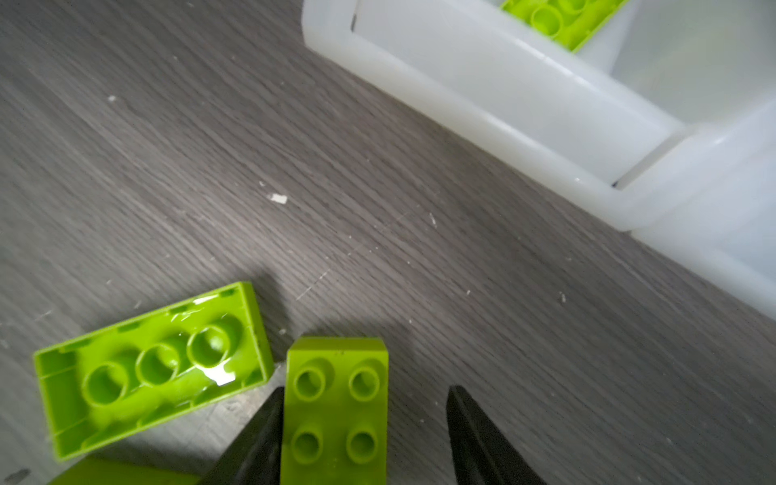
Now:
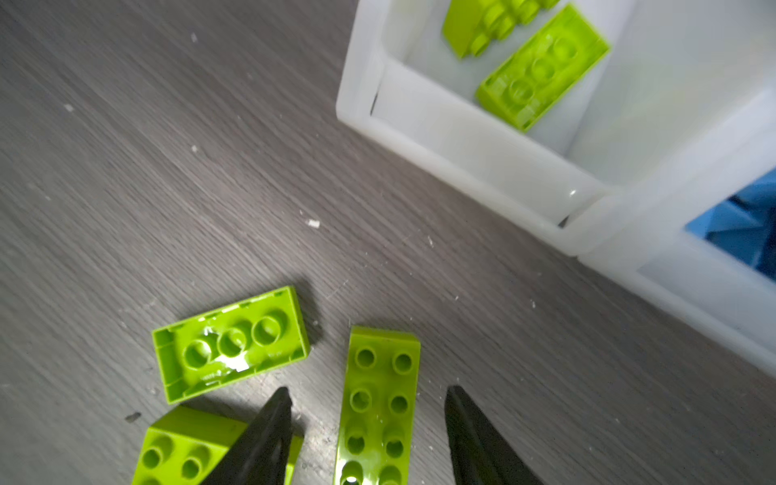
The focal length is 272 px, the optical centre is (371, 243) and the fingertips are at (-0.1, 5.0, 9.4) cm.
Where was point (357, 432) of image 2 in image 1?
out of view
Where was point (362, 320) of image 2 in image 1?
[343, 324]
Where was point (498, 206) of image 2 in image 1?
[528, 164]
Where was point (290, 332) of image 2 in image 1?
[245, 346]
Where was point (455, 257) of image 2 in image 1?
[465, 240]
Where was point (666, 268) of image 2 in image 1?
[760, 241]
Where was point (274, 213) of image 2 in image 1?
[224, 185]
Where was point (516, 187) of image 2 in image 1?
[556, 134]
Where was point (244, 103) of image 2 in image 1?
[182, 39]
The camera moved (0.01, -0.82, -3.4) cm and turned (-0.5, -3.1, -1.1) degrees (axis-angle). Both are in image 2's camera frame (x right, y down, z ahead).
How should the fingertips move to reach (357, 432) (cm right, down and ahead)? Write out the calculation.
Match in image 1: out of view, so can't triangulate
Estimated depth: about 11.3 cm
Right of the camera: about -0.6 cm
Down from the camera: about 7.3 cm
Offset = (right, down, depth) - fingertips = (-0.6, 7.3, 11.3) - (-0.1, 5.0, 9.4) = (-0.5, 2.3, 1.9) cm
Is that point where the fingertips would close? no
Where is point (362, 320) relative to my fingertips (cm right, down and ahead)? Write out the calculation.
Match in image 1: (343, 324)
Lens distortion: small
Corrected for the turn = (343, 324) rotated by (0.5, 3.1, 1.1) degrees = (356, 321)
Shift in x = 356 - 362 = -6 px, too small to triangulate
Estimated depth: about 13.8 cm
Right of the camera: about -0.5 cm
Down from the camera: about 3.6 cm
Offset = (right, down, depth) - fingertips = (-0.5, 3.6, 13.8) - (-0.1, 5.0, 9.4) = (-0.4, -1.4, 4.4) cm
Is that point where the fingertips would close? no
